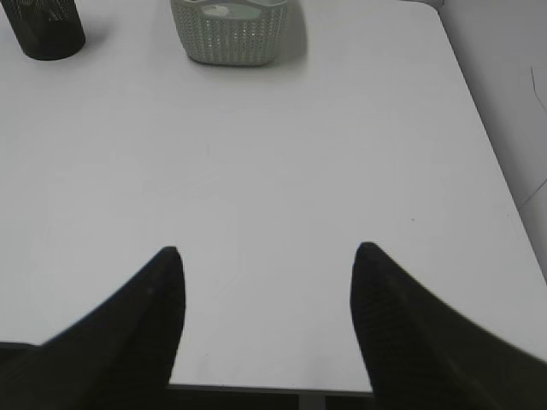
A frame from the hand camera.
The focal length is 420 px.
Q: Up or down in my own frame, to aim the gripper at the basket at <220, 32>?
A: Move up.
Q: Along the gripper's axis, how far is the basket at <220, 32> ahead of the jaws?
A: About 419 millimetres along the axis.
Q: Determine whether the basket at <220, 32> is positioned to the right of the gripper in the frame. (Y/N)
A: N.
